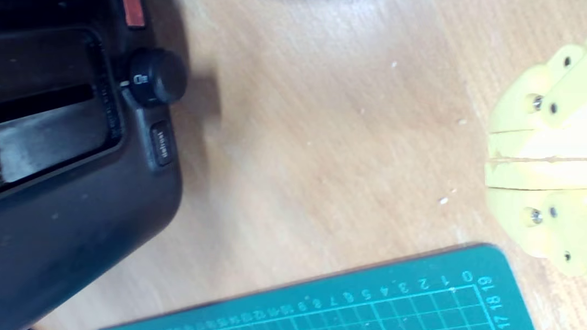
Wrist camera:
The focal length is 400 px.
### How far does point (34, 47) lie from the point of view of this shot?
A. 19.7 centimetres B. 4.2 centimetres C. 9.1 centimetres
A

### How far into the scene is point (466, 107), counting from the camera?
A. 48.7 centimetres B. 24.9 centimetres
B

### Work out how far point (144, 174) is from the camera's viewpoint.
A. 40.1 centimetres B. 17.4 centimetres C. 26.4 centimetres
C

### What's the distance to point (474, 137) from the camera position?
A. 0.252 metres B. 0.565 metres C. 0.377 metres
A

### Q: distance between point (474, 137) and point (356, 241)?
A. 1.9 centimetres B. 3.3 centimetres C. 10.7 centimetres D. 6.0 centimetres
C

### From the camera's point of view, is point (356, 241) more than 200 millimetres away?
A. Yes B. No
A

